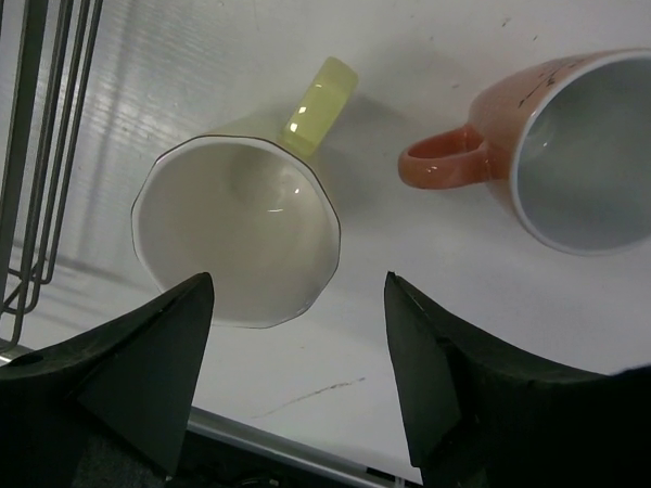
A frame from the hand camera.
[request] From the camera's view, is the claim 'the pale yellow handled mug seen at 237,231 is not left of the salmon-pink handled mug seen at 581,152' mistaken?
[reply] yes
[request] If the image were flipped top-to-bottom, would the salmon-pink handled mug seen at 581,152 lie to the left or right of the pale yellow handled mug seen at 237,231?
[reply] right
